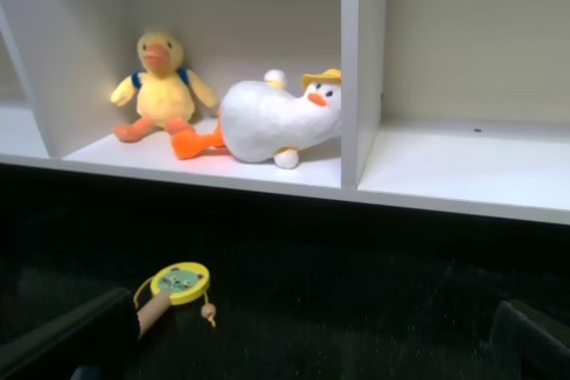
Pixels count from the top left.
Is the gripper's aim off the plush duck located at [272, 124] by no more than 30 millimetres? Answer: no
The plush duck located at [272, 124]: how far in front of the fingers, along the direction the hand points? Tell me briefly. Answer: 250 millimetres more.
